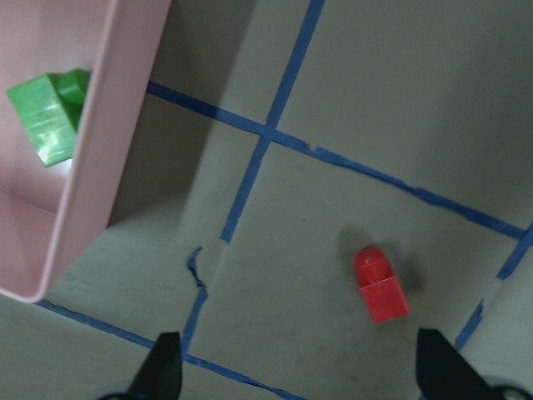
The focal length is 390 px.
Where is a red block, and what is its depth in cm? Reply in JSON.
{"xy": [380, 287], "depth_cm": 30.7}
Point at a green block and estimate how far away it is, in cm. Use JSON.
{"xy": [47, 102], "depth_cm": 28.3}
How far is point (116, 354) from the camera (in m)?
0.39
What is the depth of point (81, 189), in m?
0.25
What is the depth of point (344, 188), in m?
0.32
